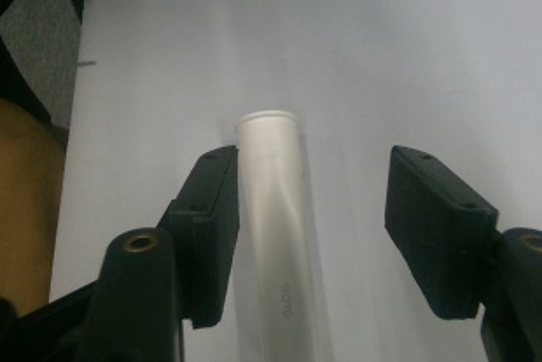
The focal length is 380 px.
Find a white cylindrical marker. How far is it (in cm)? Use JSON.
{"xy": [271, 156], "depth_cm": 14.2}
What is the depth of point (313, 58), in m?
0.184
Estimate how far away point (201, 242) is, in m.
0.071
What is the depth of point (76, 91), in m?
0.174
